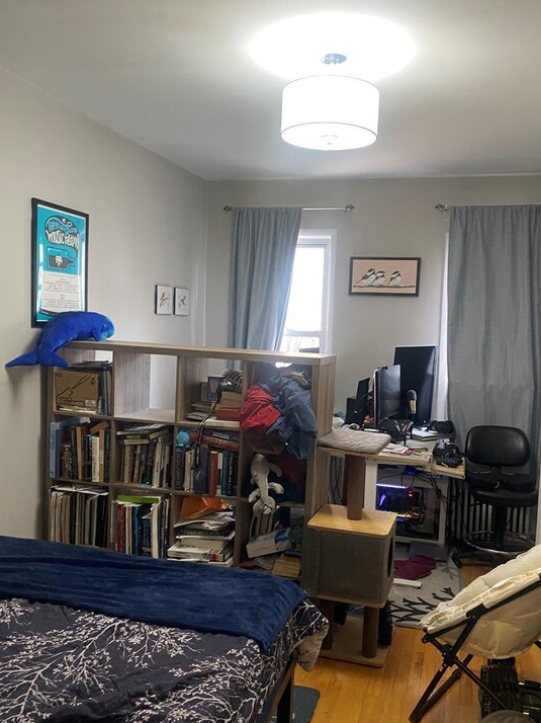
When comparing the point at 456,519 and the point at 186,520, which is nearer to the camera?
the point at 186,520

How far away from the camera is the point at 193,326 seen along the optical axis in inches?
209

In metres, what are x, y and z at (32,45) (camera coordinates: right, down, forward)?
(-1.01, -1.35, 2.76)

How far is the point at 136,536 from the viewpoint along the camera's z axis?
3304 mm

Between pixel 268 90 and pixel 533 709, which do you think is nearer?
pixel 533 709

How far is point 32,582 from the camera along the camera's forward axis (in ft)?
6.93

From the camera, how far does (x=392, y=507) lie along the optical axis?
4.51 meters

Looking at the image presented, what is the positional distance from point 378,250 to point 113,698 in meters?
4.04

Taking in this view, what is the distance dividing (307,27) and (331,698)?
8.78ft

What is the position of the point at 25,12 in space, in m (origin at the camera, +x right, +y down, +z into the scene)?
(-0.93, -1.32, 2.46)

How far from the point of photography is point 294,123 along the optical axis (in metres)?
2.74

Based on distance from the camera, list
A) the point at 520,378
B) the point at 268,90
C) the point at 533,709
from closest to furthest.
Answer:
the point at 533,709 < the point at 268,90 < the point at 520,378

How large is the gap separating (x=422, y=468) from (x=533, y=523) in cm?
119

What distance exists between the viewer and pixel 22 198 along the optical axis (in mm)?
3230

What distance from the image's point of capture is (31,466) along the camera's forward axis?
342 cm

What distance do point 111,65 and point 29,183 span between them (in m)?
0.75

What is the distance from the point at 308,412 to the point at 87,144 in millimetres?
2108

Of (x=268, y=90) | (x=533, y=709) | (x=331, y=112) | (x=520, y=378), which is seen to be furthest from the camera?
(x=520, y=378)

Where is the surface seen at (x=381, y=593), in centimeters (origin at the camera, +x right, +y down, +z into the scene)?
(50, 105, 284)

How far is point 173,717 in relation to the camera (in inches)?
57.5

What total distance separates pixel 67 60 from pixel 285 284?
2.55m

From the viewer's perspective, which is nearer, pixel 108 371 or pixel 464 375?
pixel 108 371

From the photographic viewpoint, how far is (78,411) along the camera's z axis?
340cm
